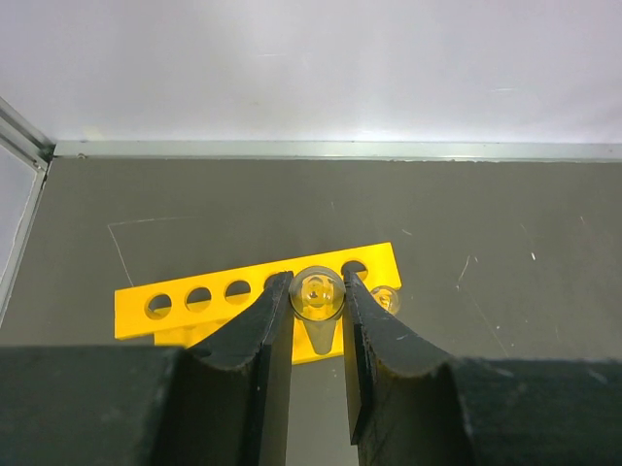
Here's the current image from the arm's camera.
<question>How far is the test tube at (x=317, y=296) from me, looking through this camera?</question>
<answer>12.7 cm</answer>
<question>Any idea how far the test tube at (x=317, y=296) is from pixel (x=90, y=304)?</question>
<answer>35.8 cm</answer>
<question>What's the distance to pixel (x=90, y=304) from the camera position?</question>
<answer>39.2 cm</answer>
<question>Could you estimate how far the yellow rack at (x=217, y=310) is from the camera?</question>
<answer>29.7 cm</answer>
